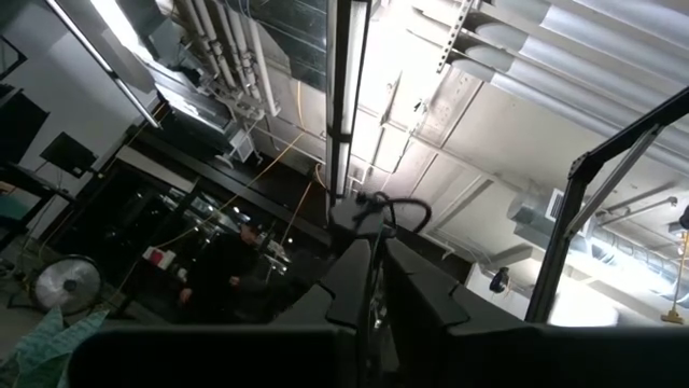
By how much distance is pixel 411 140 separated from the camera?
2.90 meters

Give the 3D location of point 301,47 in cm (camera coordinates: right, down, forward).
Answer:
(-28.2, -93.7, 218.0)

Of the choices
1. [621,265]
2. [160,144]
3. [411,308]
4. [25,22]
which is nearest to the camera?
[411,308]

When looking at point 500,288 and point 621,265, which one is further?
point 500,288

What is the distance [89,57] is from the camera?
359.9cm

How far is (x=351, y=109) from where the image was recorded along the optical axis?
6.996 ft

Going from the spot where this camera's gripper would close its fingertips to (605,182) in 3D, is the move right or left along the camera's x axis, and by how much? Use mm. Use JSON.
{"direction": "right", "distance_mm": 567}

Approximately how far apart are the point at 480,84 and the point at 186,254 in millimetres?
3481

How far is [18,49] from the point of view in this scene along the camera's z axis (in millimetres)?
3062

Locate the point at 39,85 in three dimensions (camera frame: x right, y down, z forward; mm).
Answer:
(-2987, -1083, 3347)

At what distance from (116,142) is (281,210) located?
222.1 centimetres

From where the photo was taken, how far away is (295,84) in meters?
3.04

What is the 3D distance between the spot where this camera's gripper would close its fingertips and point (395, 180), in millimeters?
3484

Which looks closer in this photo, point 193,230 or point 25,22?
point 25,22

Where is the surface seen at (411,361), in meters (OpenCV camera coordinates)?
(0.014, 0.036, 0.077)

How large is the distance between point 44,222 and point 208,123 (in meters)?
2.06

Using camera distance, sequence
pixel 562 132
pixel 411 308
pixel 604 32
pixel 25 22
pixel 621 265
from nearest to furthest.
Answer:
pixel 411 308 < pixel 604 32 < pixel 562 132 < pixel 621 265 < pixel 25 22

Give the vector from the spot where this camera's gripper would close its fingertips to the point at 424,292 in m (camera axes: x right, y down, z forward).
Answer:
(0.006, 0.000, -0.040)

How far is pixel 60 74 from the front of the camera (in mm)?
3452

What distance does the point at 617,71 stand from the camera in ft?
4.69

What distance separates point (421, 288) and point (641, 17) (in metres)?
1.59

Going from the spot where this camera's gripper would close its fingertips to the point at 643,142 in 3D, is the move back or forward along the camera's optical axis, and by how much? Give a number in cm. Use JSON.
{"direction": "forward", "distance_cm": 59.7}

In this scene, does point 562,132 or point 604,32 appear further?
point 562,132

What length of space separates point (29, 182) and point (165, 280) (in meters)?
1.57

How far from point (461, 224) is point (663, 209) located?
1645 mm

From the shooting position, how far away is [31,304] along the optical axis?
278.6cm

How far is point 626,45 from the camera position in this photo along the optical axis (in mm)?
1283
